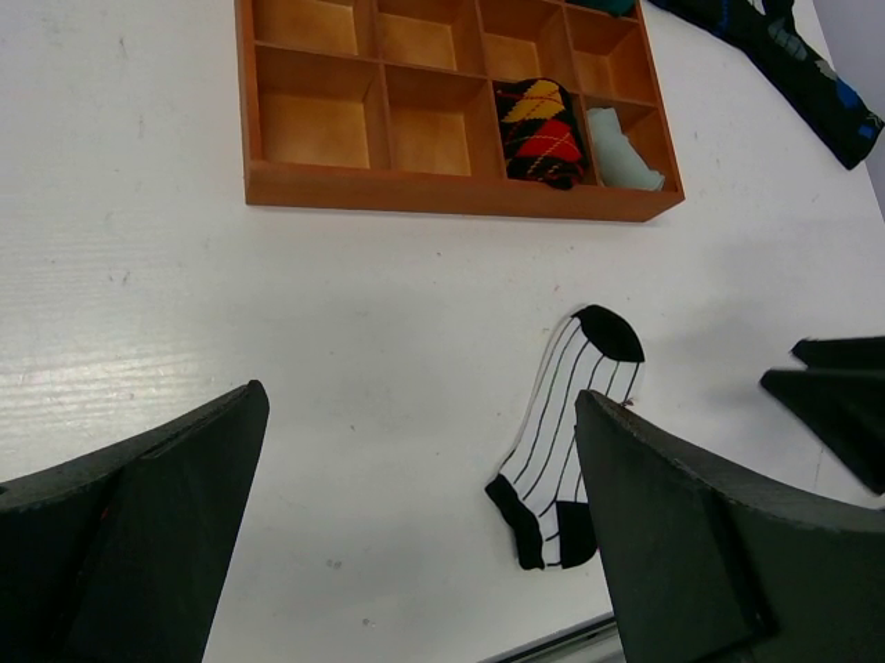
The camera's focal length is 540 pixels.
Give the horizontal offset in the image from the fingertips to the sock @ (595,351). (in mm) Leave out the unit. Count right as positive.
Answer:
128
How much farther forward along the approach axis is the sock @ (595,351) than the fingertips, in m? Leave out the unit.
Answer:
0.187
